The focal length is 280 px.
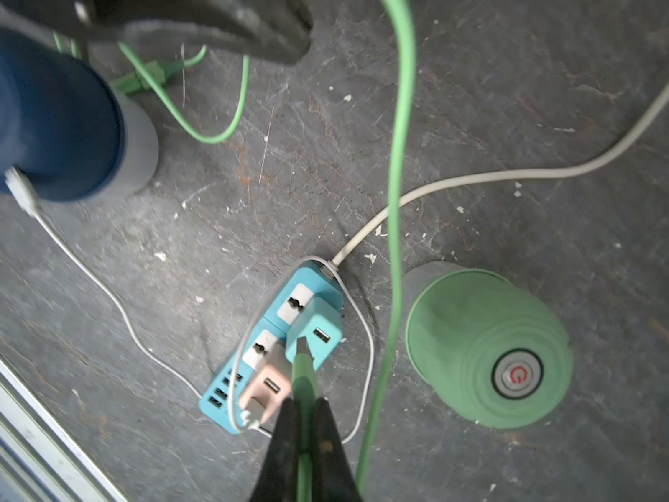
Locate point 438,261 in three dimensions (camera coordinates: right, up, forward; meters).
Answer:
(0.094, -0.009, 0.268)

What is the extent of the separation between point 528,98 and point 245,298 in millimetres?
299

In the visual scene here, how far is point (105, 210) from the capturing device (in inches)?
9.47

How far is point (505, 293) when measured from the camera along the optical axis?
17.9cm

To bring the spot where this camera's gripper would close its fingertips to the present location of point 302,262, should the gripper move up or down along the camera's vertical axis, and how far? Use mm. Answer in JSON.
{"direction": "up", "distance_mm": 41}

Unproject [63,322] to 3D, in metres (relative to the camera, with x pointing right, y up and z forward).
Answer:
(-0.265, -0.066, 0.252)

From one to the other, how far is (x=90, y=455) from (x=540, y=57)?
0.555m

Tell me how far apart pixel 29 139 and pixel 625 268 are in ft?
1.515

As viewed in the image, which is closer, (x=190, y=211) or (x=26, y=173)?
(x=26, y=173)

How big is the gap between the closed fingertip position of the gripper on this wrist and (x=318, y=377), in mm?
196

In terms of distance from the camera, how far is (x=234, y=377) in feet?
0.737

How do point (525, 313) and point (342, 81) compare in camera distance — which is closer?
point (525, 313)

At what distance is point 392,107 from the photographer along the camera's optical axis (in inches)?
9.76

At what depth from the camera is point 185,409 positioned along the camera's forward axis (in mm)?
274

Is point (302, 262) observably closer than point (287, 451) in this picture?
No

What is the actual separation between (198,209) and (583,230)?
352mm

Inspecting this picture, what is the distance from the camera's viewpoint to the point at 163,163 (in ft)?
0.786

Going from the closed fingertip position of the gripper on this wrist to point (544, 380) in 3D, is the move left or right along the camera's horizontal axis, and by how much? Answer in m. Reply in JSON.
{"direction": "right", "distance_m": 0.125}

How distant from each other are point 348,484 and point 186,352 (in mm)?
257

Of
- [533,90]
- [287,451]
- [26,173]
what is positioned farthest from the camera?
[533,90]

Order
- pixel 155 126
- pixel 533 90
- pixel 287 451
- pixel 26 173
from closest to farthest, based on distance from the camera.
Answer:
pixel 287 451
pixel 26 173
pixel 155 126
pixel 533 90

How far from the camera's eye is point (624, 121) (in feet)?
0.870

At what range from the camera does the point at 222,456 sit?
0.933 ft

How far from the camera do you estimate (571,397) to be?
0.302 meters

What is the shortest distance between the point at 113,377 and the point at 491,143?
1.359 feet

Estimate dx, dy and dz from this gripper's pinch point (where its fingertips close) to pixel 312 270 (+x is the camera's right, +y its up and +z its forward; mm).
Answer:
(-11, 36, 140)

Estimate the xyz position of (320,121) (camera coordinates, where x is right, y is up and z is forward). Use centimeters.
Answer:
(-1.3, 10.5, 24.5)
